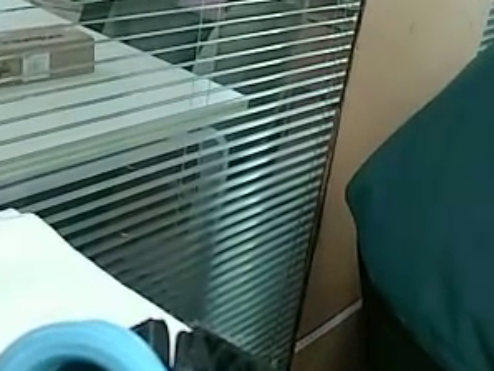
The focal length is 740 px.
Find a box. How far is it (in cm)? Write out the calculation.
Location: (20, 55)
Edges: (18, 29), (25, 83)
Size in pixels = √((25 - 18)² + (83 - 29)²) = 54 px
Real size ≈ 5.5 cm
Distance = focal length · real size / size in pixels = 740 · 5.5 / 54 = 75.4 cm
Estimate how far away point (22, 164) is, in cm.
81.6
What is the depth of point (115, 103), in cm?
88.2
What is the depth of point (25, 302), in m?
0.647
